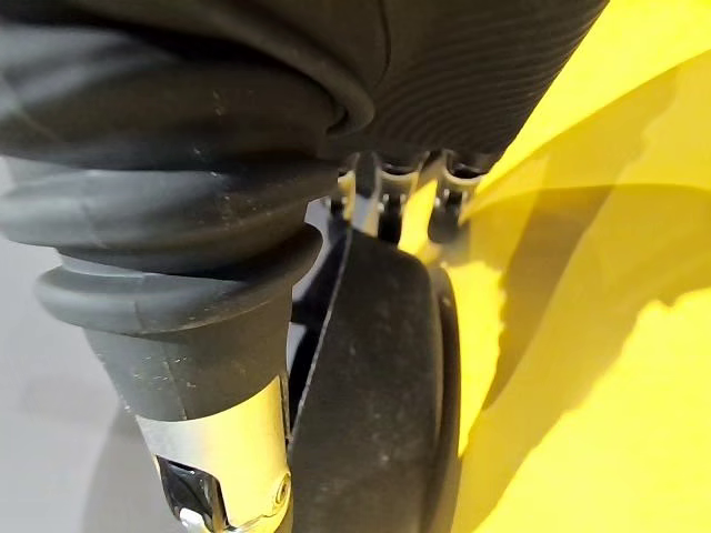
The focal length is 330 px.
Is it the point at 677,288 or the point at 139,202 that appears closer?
the point at 139,202

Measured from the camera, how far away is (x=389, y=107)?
0.071 meters

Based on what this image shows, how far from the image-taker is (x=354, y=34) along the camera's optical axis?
47 mm

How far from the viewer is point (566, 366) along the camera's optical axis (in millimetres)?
168

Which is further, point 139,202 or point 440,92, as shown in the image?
point 440,92

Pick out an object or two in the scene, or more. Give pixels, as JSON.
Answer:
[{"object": "housing", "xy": [378, 401]}]

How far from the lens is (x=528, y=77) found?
2.57 inches

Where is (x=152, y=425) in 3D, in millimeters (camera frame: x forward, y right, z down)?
(77, -45, 33)

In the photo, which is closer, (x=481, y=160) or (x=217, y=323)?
(x=217, y=323)

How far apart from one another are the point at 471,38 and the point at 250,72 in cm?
3.7

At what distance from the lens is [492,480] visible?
0.561 ft

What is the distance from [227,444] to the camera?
0.078 meters

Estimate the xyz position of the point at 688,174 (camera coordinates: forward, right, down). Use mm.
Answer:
(164, 167, -53)

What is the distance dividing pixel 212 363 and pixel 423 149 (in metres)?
0.075

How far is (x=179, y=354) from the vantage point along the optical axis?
0.219 feet

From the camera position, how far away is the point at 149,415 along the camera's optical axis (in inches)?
2.99

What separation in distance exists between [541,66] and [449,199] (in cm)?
9.0
